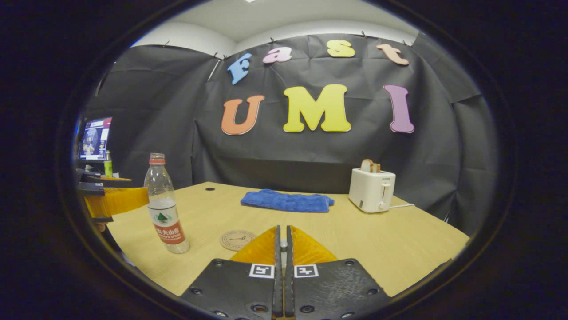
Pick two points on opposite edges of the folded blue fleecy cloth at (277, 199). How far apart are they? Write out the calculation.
Actual size ≈ 36.2 cm
Opposite edges: (243, 196), (330, 205)
Size in the image = sqrt((330 - 243)^2 + (205 - 196)^2) = 87 px
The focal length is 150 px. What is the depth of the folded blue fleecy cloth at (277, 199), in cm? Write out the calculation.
Depth = focal length * actual size / size in the image = 150 * 36.2 / 87 = 62.4 cm
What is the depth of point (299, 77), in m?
0.715
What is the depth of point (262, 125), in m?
0.843
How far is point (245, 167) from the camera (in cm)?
90.3
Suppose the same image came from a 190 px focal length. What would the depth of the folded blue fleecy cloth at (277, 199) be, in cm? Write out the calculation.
Depth = focal length * actual size / size in the image = 190 * 36.2 / 87 = 79.1 cm
